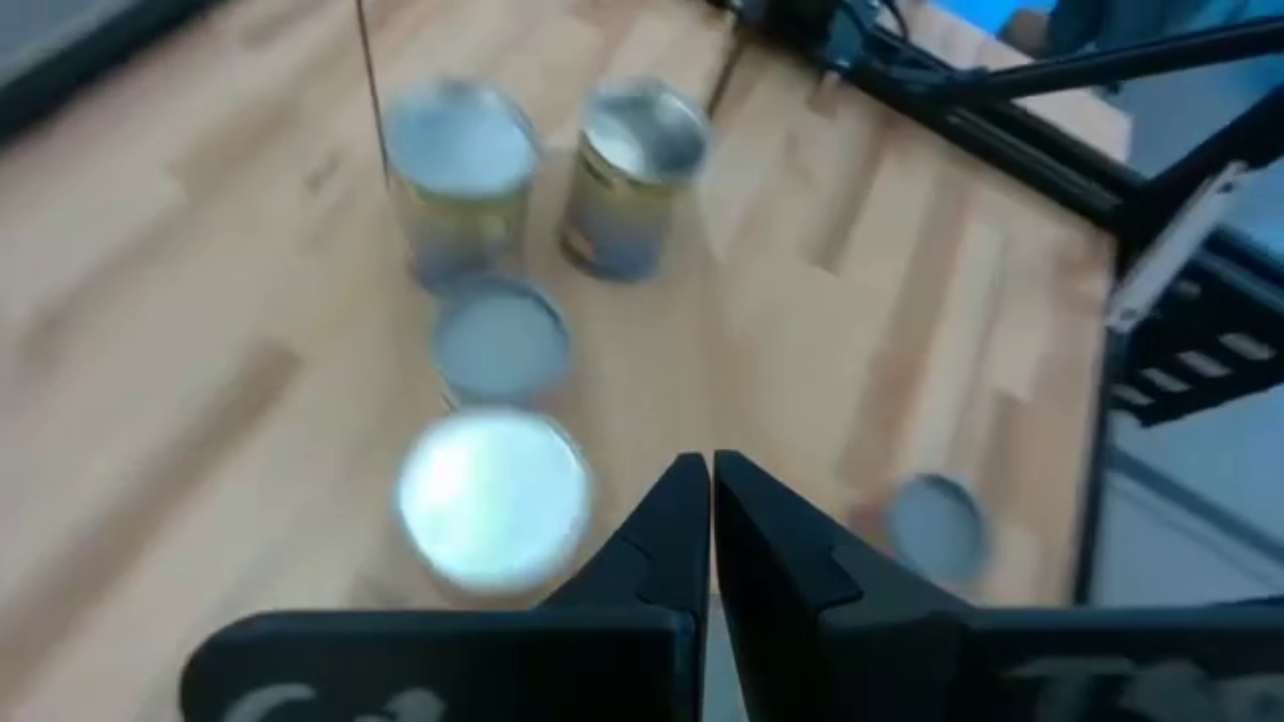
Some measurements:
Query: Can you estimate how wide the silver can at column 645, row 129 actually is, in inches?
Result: 2.1 in
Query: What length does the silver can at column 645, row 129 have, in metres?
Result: I'd put the silver can at column 645, row 129 at 0.111 m.
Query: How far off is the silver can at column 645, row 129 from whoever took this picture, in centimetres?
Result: Around 32.4 cm.
